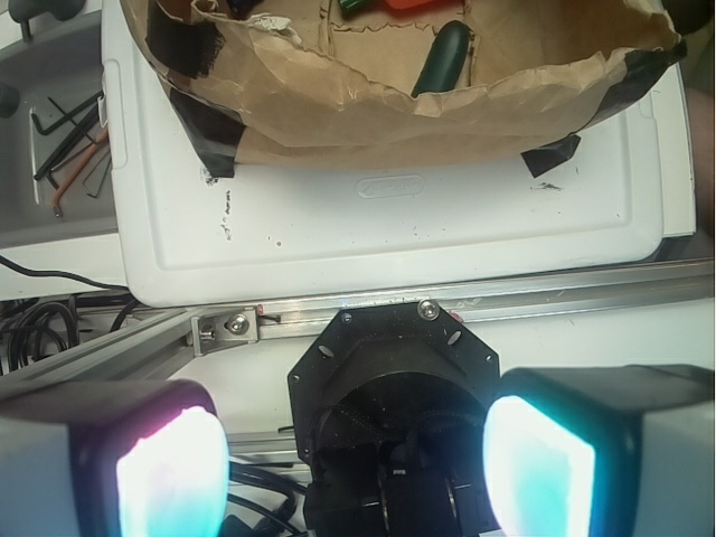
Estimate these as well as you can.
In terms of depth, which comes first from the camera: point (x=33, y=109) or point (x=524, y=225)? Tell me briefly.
Looks like point (x=524, y=225).
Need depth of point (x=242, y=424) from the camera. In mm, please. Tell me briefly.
The camera is 270 mm from point (x=242, y=424).
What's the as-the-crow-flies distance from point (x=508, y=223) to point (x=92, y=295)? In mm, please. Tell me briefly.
I'd say 318 mm.
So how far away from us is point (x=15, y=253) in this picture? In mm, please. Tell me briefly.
It's about 282 mm away.
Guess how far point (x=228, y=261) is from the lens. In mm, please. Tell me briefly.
262 mm or so.
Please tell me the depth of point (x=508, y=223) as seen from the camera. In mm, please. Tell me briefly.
259 mm.
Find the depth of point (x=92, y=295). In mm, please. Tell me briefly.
Roughly 278 mm from the viewpoint.
